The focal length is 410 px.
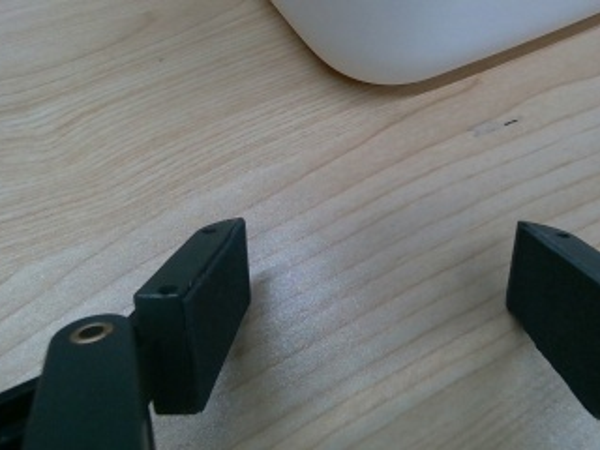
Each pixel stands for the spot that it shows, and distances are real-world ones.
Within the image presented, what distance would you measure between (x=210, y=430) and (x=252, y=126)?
90mm

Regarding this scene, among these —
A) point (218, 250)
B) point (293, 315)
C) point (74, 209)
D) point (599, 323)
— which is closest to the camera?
point (599, 323)

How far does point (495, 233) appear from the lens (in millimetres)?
111

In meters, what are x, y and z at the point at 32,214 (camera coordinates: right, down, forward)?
(-0.077, -0.003, 0.125)

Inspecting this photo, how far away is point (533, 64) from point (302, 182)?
9.9 centimetres

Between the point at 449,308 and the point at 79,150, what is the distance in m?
0.122

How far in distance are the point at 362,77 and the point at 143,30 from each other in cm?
9.2

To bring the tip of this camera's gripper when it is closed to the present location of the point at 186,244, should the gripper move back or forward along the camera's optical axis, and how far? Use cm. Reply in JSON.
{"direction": "back", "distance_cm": 2.9}

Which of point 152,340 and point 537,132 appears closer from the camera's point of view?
point 152,340

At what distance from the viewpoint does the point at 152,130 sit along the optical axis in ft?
0.455

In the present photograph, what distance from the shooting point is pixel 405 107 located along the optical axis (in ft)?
0.446

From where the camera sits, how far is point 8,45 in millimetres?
164

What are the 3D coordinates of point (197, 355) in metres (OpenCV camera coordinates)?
(-0.017, 0.022, 0.070)

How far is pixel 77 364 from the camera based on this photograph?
0.059 metres

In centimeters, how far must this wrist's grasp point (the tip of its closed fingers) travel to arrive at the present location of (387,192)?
2.0

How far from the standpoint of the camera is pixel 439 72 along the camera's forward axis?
0.130 meters

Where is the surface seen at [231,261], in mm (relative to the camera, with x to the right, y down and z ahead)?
(-14, 7, 85)

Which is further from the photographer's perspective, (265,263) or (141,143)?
(141,143)

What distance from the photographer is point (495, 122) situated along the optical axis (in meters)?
0.130

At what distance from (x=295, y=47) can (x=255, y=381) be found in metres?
0.118

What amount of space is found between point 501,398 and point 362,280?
0.142ft

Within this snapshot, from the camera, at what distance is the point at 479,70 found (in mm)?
143

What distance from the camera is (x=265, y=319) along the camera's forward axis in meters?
0.105

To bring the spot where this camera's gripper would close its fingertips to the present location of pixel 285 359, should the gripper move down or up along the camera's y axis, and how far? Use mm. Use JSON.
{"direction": "down", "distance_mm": 25}

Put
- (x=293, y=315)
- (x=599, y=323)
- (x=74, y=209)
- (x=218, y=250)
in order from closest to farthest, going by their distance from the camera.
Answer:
1. (x=599, y=323)
2. (x=218, y=250)
3. (x=293, y=315)
4. (x=74, y=209)

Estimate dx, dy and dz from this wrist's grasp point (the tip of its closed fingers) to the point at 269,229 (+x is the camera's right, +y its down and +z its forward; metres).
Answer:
(-0.029, -0.006, 0.005)
